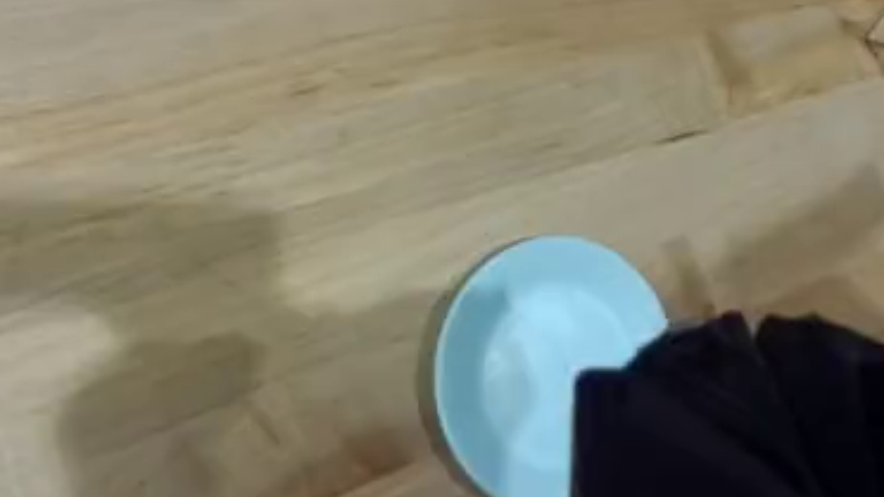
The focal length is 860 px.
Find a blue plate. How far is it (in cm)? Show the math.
Location: (552, 317)
Edge pixels: (471, 478), (595, 245)
Span in pixels = √((595 − 471)² + (478 − 245)²) = 264 px
Actual span ≈ 11.0 cm
Distance = focal length × actual span / span in pixels = 860 × 11.0 / 264 = 35.8 cm
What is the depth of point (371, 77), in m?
0.337
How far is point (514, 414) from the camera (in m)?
0.351
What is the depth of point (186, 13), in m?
0.305
